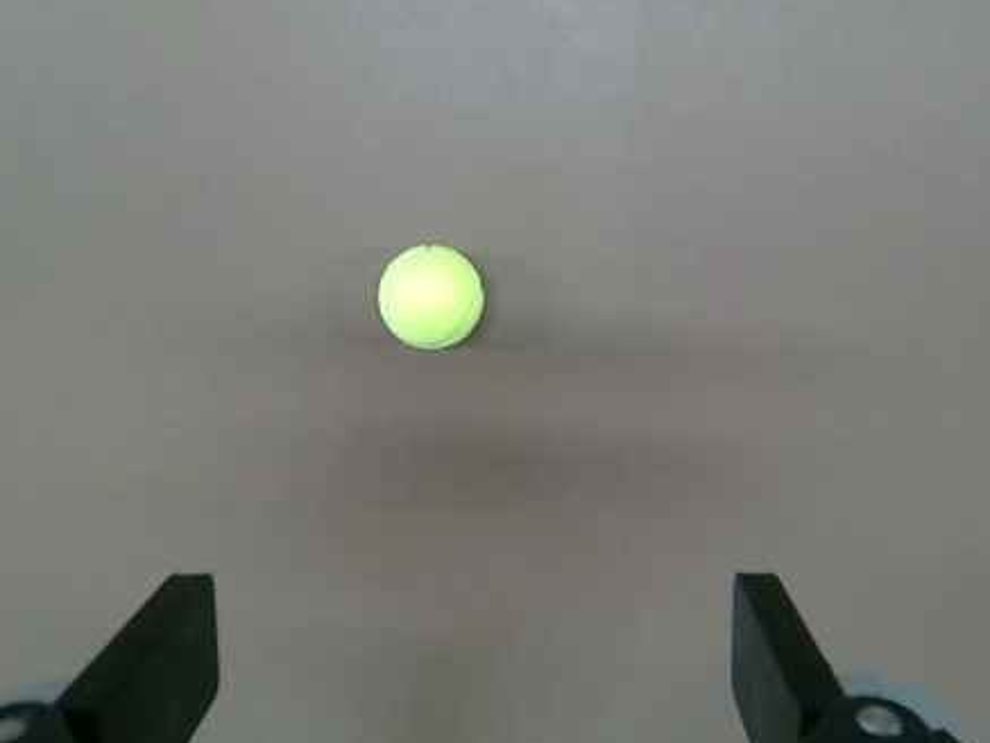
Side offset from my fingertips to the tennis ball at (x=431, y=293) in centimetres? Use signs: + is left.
5.2
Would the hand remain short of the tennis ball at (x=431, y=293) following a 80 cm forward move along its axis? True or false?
False
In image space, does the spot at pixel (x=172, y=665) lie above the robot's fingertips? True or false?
False
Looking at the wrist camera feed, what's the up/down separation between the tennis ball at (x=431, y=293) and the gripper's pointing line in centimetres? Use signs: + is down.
-0.7
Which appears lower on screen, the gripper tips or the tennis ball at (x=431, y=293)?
The gripper tips
